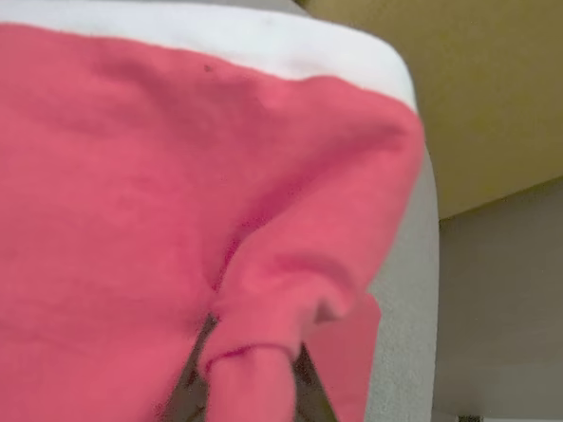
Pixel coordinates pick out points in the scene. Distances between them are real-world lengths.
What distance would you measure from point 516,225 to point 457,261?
0.264 ft

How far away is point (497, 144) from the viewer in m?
0.465

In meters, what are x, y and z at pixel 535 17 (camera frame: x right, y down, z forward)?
(0.179, -0.135, 0.363)

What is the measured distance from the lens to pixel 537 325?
0.487m

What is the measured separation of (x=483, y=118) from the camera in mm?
440

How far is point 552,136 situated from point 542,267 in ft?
0.474

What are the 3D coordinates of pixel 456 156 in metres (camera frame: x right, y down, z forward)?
(0.170, -0.051, 0.484)

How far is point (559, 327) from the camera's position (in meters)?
0.470

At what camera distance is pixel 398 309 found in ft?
0.976

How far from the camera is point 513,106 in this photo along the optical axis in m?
0.425

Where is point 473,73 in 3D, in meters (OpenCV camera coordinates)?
(0.153, -0.109, 0.408)

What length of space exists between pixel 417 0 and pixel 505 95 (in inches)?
4.31

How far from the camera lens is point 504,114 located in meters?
0.434

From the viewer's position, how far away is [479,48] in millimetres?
390

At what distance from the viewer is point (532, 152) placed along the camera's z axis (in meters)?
0.468

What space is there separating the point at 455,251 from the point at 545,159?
0.548 ft
